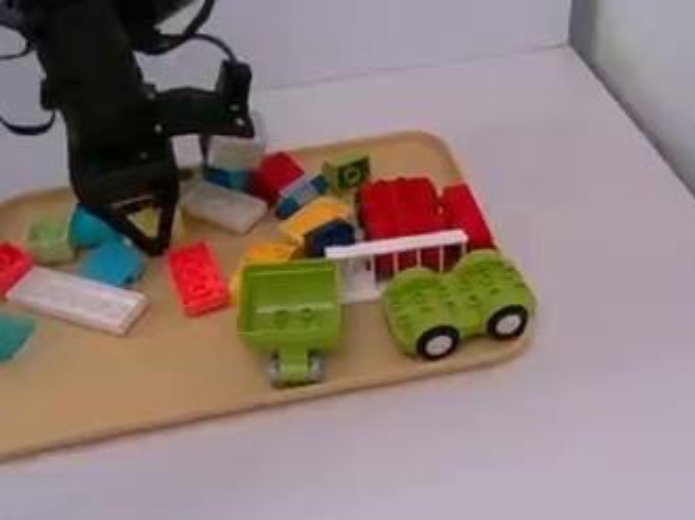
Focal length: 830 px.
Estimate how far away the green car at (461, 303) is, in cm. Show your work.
Physical span ~ 9.3 cm
Endpoints: (390, 323), (526, 285)
Apparent span = sqrt((526 - 390)**2 + (323 - 285)**2) = 141 px
Distance = focal length * physical span / apparent span = 830 * 9.3 / 141 = 54.7 cm
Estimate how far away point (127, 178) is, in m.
0.54
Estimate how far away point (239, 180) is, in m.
0.67
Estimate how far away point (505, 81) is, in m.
0.81
